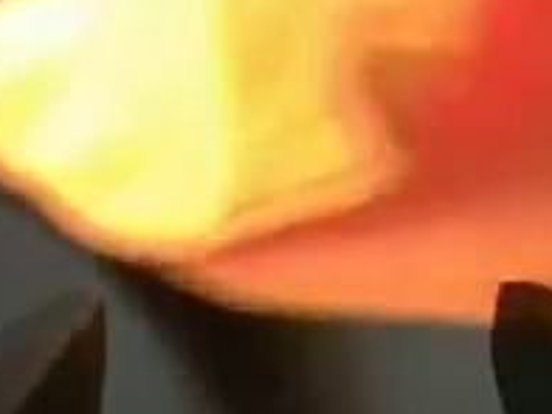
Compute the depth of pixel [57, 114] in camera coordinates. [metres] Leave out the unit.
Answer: 0.295
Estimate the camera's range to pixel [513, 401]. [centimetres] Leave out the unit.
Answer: 10.3
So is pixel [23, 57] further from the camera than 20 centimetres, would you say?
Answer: yes
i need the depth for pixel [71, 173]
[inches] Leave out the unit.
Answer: 10.7
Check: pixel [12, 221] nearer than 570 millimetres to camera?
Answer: yes
